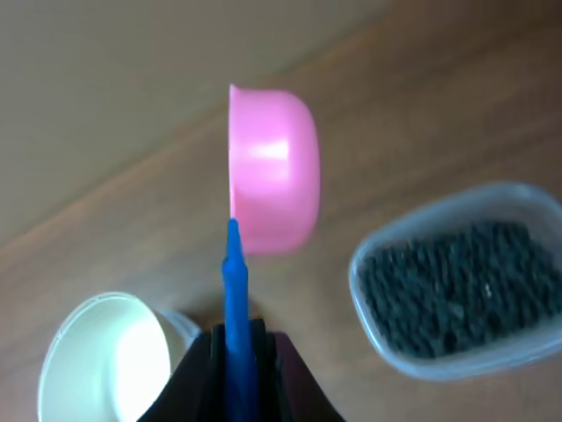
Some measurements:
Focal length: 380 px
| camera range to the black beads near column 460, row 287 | 31.3 cm. |
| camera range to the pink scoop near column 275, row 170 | 13.4 cm. |
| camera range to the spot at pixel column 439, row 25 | 46.3 cm. |
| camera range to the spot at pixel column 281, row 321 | 40.5 cm. |
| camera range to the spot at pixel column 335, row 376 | 36.7 cm. |
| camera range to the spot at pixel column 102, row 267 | 53.2 cm. |
